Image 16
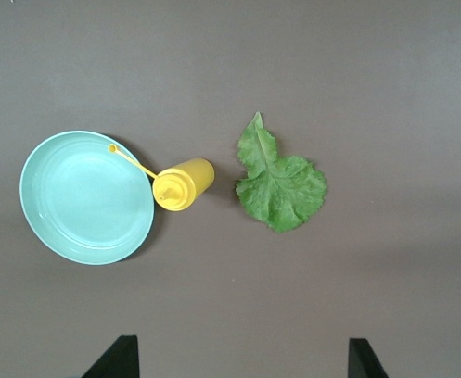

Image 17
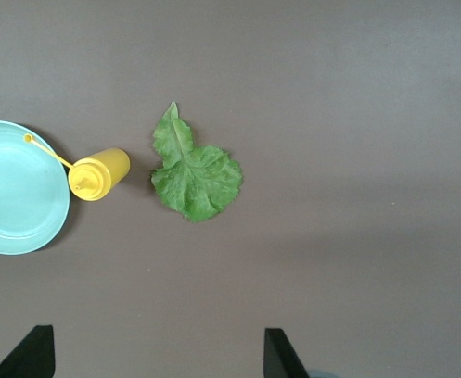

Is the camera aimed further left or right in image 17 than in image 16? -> Right.
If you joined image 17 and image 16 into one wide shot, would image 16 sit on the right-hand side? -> No.
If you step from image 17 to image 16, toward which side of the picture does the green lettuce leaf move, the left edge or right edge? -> Right edge.
